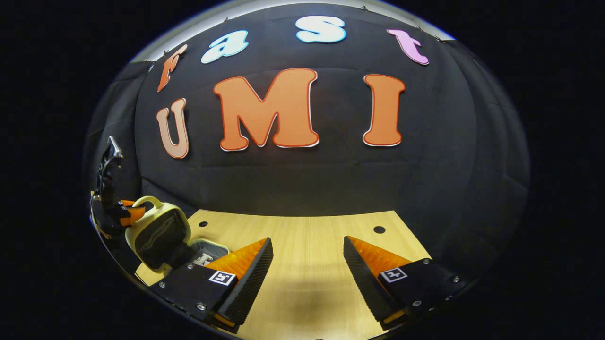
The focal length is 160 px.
Q: Camera-to-point (x=322, y=140) range? Report lengths in meters.
A: ~0.502 m
Q: Along the viewing direction, how far away is point (x=308, y=214)? Report lengths in meters.
A: ~0.681 m
Q: What's farther from the viewpoint: point (x=326, y=221) or point (x=233, y=170)?
A: point (x=326, y=221)
Q: Point (x=396, y=218) is how far from the camera? Report lengths in meters.
A: ~0.606 m
Q: What's the as-the-crow-flies distance from point (x=203, y=133) to point (x=308, y=214)? Report lengths in meters.
A: ~0.612 m
Q: Find the distance between point (x=203, y=133) and the camera. Report lengths in meters.
A: ~0.491 m
